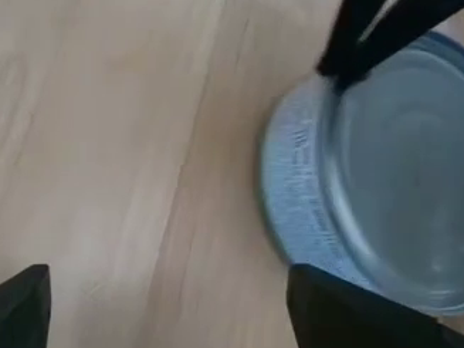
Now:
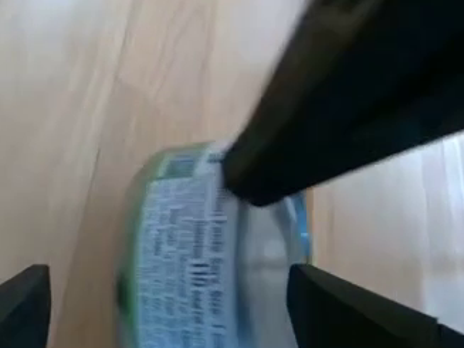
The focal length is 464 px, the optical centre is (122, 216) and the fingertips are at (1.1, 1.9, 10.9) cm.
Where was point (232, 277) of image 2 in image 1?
[318, 186]
